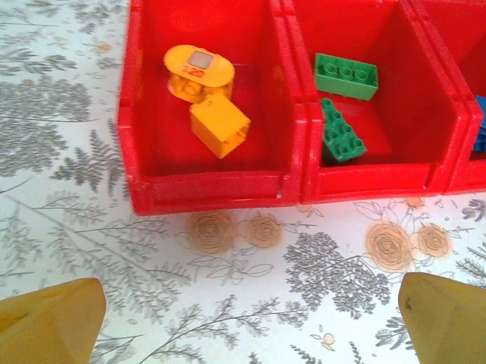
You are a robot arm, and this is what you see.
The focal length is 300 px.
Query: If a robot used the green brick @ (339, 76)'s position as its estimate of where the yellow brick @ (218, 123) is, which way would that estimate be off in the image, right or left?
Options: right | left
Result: right
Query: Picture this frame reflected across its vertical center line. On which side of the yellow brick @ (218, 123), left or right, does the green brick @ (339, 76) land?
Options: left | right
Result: left
